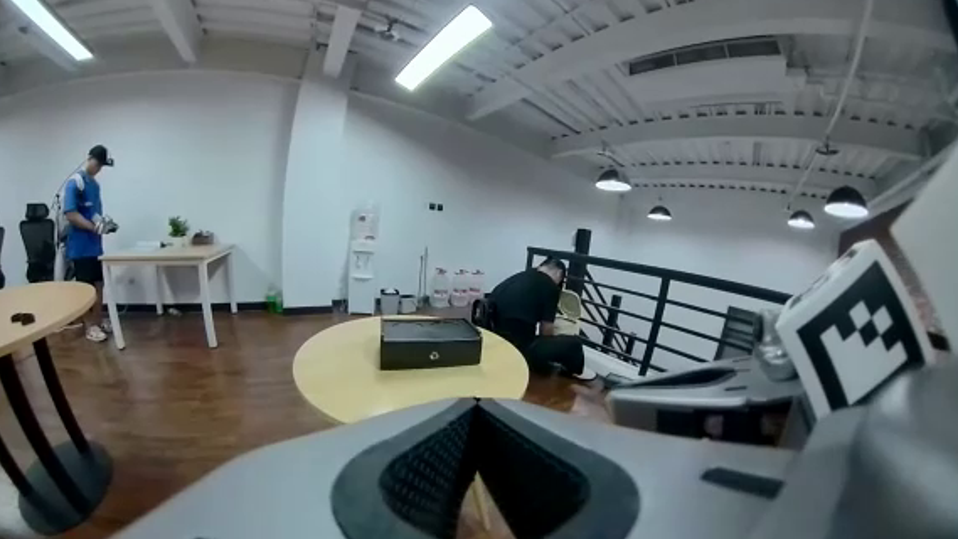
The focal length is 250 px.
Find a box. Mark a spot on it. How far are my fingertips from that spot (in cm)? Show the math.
Where the fingertips would meet: pixel (492, 390), depth ≈ 11.0 cm
Box: pixel (428, 342), depth ≈ 55.7 cm
Forward = object depth - fingertip depth = 55.7 - 11.0 = 44.7 cm
Right of the fingertips ≈ -11.2 cm
Down from the fingertips ≈ 10.3 cm
Total distance = √(forward² + right² + down²) = √(44.7² + (-11.2)² + 10.3²) = 47.2 cm
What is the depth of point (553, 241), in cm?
468.8
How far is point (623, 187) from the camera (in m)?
3.160
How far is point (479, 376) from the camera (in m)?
0.572
